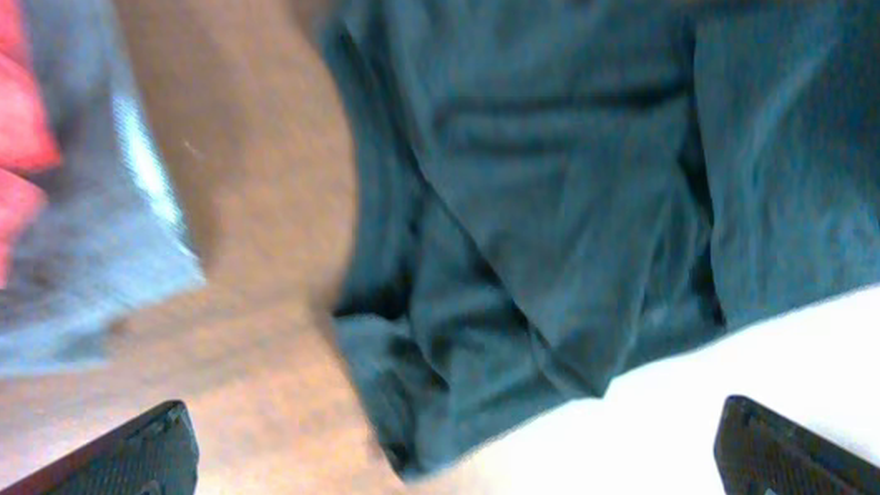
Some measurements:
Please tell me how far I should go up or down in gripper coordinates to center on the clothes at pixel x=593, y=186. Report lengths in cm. 4.2 down
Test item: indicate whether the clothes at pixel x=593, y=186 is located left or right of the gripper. right
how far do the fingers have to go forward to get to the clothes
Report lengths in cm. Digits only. 23.1
